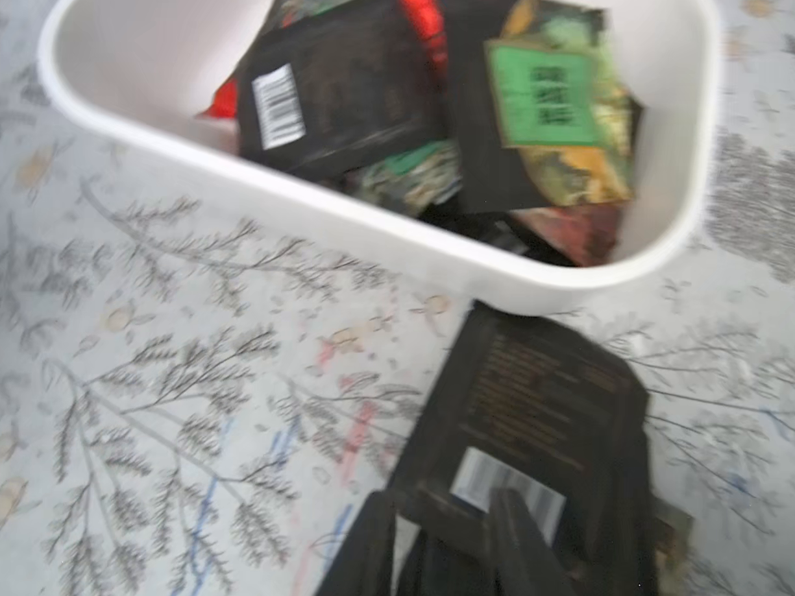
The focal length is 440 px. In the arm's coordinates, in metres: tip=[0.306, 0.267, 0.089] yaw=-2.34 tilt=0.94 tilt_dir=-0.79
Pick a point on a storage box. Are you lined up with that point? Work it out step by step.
Storage box: pixel (150, 28)
Where the gripper would land if it went straight down: (439, 511)
Gap right in the image ≈ -0.131 m
Gap up in the image ≈ 0.177 m
Image right, in the arm's axes = (cos(yaw), sin(yaw)) = (cos(-2.34), sin(-2.34)) = (-0.696, -0.718)
Image up, in the arm's axes = (-sin(yaw), cos(yaw)) = (0.718, -0.696)
Move = gap right · image right + gap up · image up = -0.131 · (-0.696, -0.718) + 0.177 · (0.718, -0.696) = (0.218, -0.029) m
New position = tip + move = (0.306, 0.267) + (0.218, -0.029) = (0.524, 0.238) m
Distance to move = √(0.218² + (-0.029)²) = 0.220 m
Lined up (within 0.02 m)? 0.220 ≥ 0.02, so no
